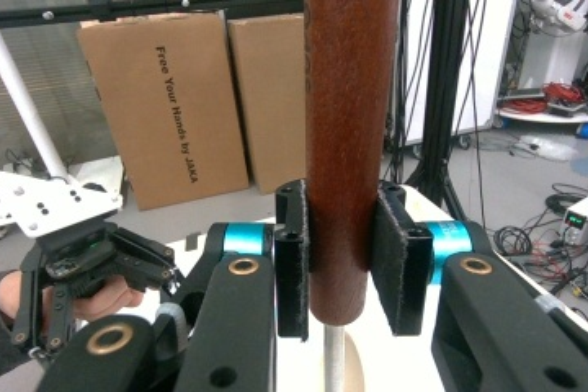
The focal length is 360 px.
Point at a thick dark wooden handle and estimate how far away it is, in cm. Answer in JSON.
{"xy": [350, 25], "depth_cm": 7.3}
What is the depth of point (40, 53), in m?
2.19
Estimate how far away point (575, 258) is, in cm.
138.1
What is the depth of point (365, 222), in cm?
9.5
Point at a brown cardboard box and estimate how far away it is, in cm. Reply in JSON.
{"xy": [157, 57], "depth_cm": 161.6}
